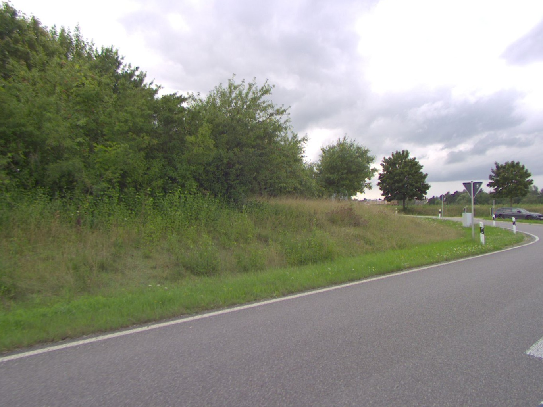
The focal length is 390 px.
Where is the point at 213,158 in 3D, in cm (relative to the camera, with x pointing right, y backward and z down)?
(-237, -1582, -174)

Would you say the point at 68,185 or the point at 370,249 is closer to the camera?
the point at 68,185

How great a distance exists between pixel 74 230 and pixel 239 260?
4433mm

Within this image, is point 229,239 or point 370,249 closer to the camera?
point 229,239

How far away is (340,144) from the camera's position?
121ft

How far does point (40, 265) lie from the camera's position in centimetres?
792

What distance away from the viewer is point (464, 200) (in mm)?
70097

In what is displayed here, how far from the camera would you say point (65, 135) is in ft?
41.8

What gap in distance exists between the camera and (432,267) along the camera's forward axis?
1079cm

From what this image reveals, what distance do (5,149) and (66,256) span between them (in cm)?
446

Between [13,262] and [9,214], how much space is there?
9.50 feet

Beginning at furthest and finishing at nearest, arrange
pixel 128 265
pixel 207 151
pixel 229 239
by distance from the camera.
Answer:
pixel 207 151, pixel 229 239, pixel 128 265

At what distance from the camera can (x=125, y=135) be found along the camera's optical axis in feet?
42.9

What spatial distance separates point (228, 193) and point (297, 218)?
10.4 ft

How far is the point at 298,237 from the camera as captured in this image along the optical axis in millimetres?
14654

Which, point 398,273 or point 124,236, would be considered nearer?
point 398,273

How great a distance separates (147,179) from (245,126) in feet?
21.4

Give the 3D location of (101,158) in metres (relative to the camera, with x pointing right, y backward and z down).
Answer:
(-5.37, -12.03, -1.36)

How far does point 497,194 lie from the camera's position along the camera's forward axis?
6597 cm

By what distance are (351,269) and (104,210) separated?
7.00m

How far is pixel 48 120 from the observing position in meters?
11.3

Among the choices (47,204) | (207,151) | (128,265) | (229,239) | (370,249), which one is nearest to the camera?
(128,265)

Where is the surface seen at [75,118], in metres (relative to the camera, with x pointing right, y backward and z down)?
(-5.83, -11.31, -2.46)
